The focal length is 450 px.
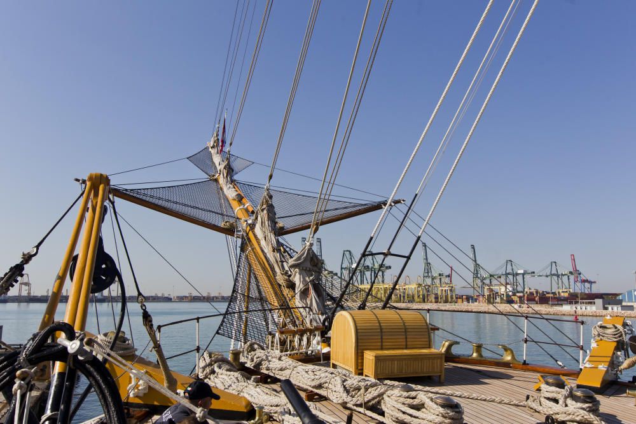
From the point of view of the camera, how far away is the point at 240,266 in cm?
1467

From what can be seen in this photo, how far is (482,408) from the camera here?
6.06 metres

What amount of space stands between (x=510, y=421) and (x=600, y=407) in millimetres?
1670

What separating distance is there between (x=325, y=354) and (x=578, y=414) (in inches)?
199

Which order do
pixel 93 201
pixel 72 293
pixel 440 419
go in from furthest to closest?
pixel 93 201
pixel 72 293
pixel 440 419

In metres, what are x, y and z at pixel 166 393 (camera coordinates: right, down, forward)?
(-1.17, 1.39, 3.49)

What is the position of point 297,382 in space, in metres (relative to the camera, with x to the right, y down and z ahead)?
(-0.31, 2.55, 6.78)

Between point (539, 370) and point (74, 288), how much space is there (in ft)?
26.6

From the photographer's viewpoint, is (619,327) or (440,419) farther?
(619,327)

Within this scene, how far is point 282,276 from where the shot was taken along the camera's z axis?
1247cm

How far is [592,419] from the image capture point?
5156 millimetres

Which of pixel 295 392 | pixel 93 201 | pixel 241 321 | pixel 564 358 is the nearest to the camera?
pixel 295 392

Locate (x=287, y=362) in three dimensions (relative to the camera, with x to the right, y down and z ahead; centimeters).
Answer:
(-50, 249, 754)

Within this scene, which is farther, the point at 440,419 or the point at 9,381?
the point at 440,419

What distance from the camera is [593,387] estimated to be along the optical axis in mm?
7086

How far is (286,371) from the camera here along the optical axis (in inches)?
288

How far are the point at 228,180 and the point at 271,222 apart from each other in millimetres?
6866

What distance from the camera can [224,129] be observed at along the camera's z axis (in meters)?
26.6

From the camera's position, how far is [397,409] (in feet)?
17.8

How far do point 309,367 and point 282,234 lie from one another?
10.3 meters

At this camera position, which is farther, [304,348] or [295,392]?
[304,348]

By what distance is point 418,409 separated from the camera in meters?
5.32

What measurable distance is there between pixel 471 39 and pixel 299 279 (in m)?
6.69
